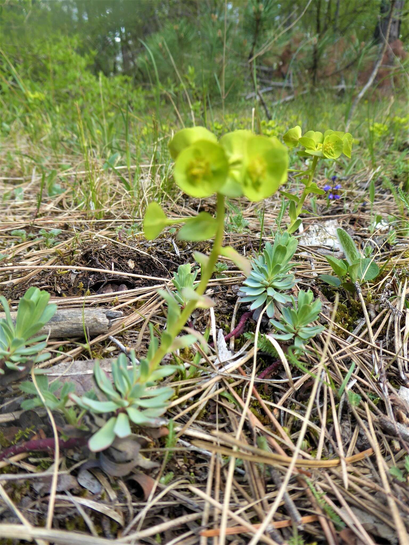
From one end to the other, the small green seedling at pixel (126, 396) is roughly 5 cm.
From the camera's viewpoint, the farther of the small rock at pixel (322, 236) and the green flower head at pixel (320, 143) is the small rock.
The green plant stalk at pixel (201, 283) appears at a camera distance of 14 cm.
